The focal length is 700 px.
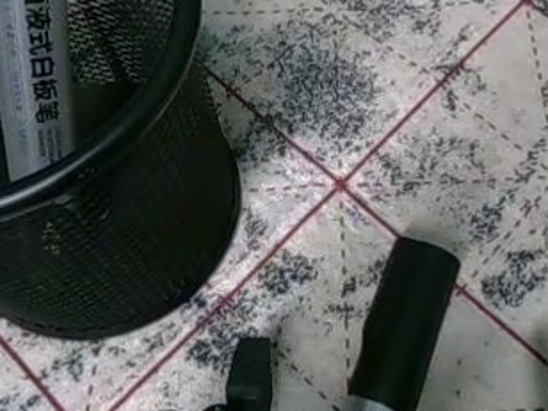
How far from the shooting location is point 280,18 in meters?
0.25

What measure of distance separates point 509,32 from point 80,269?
16.4 cm

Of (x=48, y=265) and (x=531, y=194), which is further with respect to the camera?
(x=531, y=194)

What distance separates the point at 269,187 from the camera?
0.732ft

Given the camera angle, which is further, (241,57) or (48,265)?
(241,57)

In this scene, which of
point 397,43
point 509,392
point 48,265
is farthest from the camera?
point 397,43

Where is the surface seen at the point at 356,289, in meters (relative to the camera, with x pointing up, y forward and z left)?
(-0.024, 0.209, -0.025)

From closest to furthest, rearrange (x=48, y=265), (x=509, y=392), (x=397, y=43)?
(x=48, y=265) → (x=509, y=392) → (x=397, y=43)

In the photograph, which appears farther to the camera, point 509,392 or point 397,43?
point 397,43

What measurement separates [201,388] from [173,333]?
18mm

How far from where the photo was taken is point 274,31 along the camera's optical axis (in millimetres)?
246

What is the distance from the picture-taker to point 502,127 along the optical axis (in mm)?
224

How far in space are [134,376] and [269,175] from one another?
0.229 feet

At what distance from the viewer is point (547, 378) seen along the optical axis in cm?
19.4

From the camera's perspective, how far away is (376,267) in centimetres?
21.1

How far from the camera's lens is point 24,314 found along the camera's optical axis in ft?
0.62

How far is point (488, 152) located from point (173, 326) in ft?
0.36

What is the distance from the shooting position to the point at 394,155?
22.3cm

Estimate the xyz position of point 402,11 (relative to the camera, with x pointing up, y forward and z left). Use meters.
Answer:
(0.070, 0.244, -0.046)

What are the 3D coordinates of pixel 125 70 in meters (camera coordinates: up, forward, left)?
(0.042, 0.221, 0.045)

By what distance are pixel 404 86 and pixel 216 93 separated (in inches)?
2.50

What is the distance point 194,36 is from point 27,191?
0.132ft

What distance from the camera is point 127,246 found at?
0.17 meters
